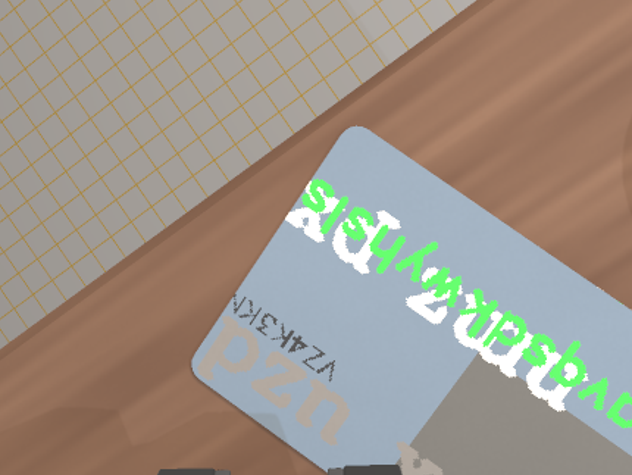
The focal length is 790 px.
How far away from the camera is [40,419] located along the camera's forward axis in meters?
0.151

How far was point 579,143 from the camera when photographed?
0.416ft

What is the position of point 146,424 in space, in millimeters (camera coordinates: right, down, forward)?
(-31, 34, 147)

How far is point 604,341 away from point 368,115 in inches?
2.14

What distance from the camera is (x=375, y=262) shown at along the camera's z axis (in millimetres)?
135

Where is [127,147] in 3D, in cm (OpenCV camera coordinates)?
(-26.4, -12.6, 110.7)

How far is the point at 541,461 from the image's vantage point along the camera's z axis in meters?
0.134

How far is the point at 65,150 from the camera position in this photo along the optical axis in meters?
1.124

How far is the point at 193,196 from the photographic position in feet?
3.603

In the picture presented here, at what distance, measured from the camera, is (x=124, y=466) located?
14.9cm

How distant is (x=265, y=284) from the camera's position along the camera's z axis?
0.139 meters

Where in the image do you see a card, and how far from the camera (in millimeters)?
(476, 374), 134 millimeters
